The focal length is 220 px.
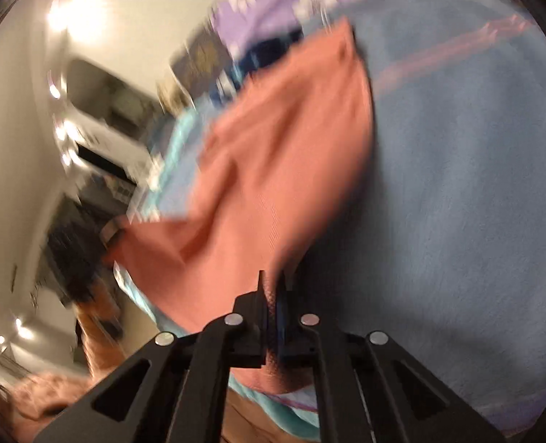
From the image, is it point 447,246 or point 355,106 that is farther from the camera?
point 355,106

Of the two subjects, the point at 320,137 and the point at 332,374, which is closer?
the point at 332,374

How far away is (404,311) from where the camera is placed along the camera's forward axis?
0.310 feet

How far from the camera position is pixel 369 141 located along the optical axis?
15.0cm

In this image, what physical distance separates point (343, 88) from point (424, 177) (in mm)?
136

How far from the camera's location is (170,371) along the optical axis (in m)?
0.055

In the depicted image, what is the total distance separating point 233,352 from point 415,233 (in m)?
0.111

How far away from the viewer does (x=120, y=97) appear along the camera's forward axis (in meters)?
2.853

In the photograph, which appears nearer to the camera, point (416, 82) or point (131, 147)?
point (416, 82)

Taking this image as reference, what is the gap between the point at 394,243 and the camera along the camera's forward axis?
116mm

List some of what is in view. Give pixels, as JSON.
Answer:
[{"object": "shirt", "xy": [280, 153]}]

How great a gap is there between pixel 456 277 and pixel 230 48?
1.461m

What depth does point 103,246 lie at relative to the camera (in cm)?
26.6

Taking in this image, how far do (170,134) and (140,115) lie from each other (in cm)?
315.8

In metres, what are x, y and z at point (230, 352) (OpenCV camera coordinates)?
(-0.015, 0.046, 0.067)

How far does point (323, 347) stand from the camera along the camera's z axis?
6.5cm

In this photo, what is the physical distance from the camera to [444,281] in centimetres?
8.5

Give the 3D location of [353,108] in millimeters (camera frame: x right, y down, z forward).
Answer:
(73, -101, 171)
